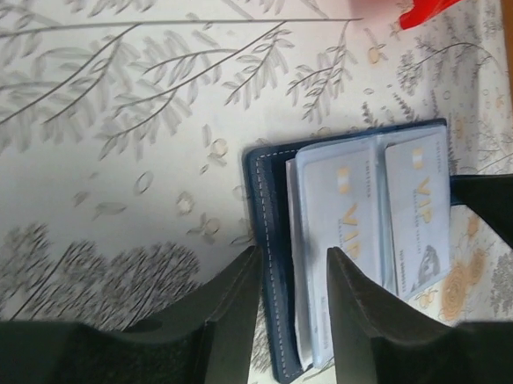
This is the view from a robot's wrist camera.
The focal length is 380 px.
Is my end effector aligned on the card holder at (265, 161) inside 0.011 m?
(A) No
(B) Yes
A
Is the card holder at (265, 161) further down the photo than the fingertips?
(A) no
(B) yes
A
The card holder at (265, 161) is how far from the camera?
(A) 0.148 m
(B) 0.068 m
A
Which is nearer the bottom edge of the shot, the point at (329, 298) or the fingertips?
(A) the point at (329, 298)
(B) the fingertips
A
